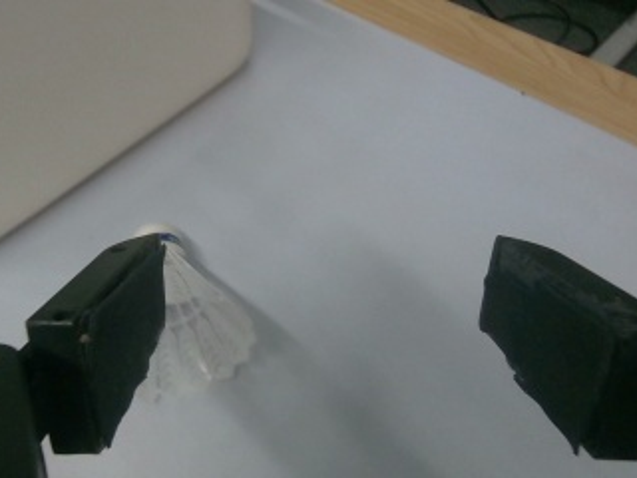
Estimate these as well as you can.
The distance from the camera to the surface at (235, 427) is 183 mm.
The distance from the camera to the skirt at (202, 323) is 201 mm.
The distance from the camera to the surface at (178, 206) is 240 mm.
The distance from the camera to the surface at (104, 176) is 247 mm.
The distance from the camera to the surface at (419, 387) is 197 mm.
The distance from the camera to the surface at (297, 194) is 248 mm.
